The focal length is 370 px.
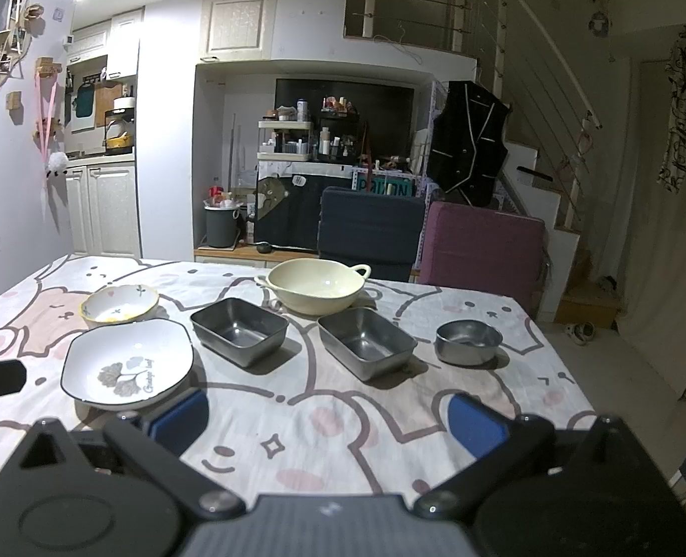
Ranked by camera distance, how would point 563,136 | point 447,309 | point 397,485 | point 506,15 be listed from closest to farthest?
1. point 397,485
2. point 447,309
3. point 506,15
4. point 563,136

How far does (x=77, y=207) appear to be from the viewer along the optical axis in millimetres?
2269

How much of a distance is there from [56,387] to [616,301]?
3.35m

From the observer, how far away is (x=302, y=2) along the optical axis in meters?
1.73

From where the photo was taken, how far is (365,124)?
238.6 cm

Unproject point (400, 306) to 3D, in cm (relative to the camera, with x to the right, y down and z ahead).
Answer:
(11.4, 5.5, 72.3)

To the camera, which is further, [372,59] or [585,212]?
[585,212]

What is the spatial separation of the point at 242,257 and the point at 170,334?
1.93 m

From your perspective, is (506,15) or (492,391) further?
(506,15)

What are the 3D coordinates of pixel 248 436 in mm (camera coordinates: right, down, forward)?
(-106, 177, 381)

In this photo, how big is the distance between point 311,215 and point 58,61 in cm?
173.9

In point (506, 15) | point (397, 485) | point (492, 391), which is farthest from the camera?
point (506, 15)

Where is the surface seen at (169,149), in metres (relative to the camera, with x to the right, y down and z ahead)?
(-1.095, -0.848, 2.102)

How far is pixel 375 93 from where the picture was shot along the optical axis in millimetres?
2332

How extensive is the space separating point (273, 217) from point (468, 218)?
47.74 inches

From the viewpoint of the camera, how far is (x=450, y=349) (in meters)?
0.54

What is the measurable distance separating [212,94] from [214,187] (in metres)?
0.67

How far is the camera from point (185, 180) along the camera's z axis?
2181mm

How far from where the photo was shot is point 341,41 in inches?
72.07

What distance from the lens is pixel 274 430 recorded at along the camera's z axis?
39.5 centimetres

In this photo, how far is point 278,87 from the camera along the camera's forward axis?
2.33 m

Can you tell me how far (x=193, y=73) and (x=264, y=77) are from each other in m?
0.58

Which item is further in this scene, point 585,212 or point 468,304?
point 585,212
